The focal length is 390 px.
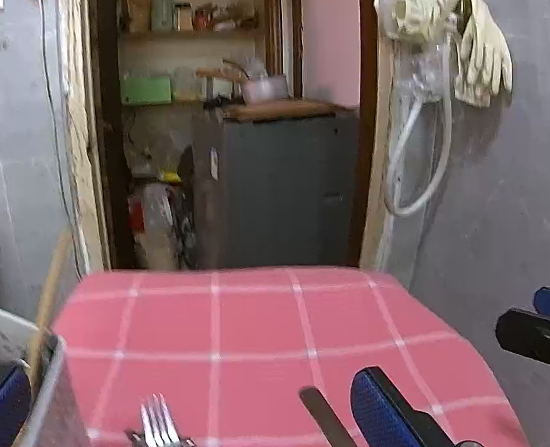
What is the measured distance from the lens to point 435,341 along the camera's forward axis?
1.337ft

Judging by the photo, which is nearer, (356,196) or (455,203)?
(455,203)

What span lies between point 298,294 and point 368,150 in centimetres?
61.6

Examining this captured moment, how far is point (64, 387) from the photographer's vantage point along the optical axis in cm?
17.6

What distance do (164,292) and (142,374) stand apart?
131 millimetres

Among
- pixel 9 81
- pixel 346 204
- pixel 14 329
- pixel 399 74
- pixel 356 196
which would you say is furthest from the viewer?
pixel 346 204

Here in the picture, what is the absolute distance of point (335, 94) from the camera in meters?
1.502

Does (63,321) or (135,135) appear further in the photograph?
(135,135)

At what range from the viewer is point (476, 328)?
2.586ft

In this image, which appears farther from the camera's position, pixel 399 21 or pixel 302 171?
pixel 302 171

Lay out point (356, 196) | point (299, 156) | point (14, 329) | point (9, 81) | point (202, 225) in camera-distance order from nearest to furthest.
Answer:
1. point (14, 329)
2. point (9, 81)
3. point (356, 196)
4. point (299, 156)
5. point (202, 225)

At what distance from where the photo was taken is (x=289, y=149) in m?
1.242

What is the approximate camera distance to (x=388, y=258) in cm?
101.7

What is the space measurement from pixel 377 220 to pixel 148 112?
1373mm

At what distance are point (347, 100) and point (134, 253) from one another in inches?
44.89

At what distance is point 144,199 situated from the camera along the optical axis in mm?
1687

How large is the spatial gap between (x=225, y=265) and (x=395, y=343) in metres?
0.961

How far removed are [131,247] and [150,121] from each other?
2.238ft

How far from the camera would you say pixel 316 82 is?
1.684m

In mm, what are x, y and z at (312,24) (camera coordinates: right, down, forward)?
(212, -915, 1626)

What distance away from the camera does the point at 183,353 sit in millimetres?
378

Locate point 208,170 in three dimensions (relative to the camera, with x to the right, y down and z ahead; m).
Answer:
(-0.236, -0.192, 1.370)

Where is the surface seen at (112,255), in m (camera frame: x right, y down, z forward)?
(-0.397, 0.077, 0.886)
